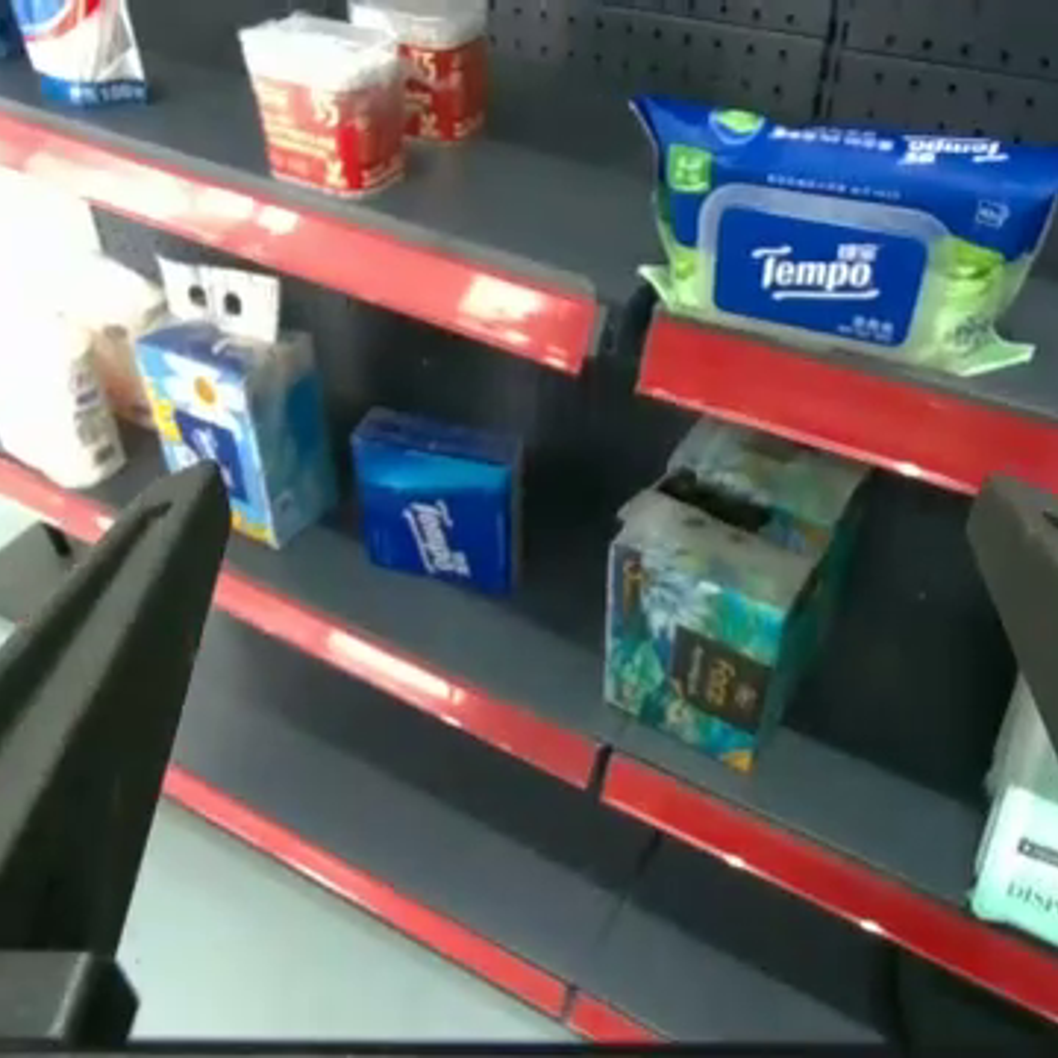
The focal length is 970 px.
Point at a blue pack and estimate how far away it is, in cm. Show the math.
Location: (850, 236)
Endpoints: (845, 346), (871, 130)
Span in the image = sqrt((871 - 845)^2 + (346 - 130)^2) = 218 px
Physical span: about 9.5 cm
Depth = focal length * physical span / span in the image = 970 * 9.5 / 218 = 42.3 cm
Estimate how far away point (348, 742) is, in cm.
124.7
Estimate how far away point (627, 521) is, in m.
0.673
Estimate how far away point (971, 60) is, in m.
0.620
